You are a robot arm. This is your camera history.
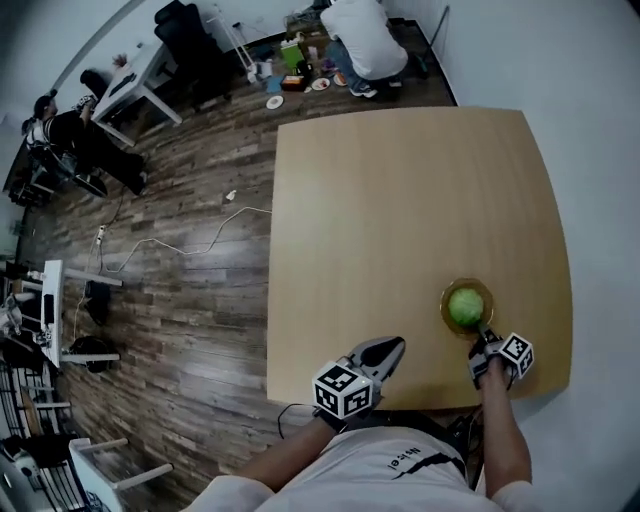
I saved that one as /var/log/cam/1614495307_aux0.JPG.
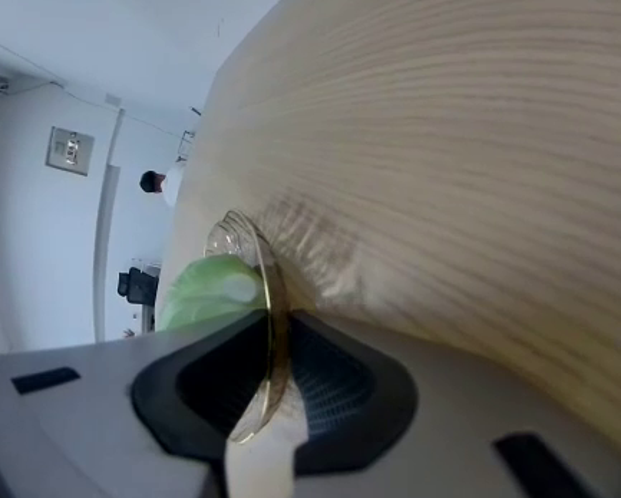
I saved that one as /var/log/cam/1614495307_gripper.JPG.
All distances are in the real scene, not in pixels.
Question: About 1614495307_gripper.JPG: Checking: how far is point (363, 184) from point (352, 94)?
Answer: The estimated distance from point (352, 94) to point (363, 184) is 7.0 cm.

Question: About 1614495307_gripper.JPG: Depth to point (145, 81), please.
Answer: Relative to the camera, point (145, 81) sits at a depth of 75.2 cm.

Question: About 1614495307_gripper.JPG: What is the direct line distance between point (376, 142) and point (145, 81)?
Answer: In the real scene, point (376, 142) and point (145, 81) are separated by 141.6 cm, point to point.

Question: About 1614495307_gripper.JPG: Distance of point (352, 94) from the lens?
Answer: The photo places point (352, 94) at a depth of 12.8 cm.

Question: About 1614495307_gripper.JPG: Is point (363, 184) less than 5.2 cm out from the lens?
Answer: No.

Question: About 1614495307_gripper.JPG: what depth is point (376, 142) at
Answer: The distance from the camera to point (376, 142) is 11.5 cm.

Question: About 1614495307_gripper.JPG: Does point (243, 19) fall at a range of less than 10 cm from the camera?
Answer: No.

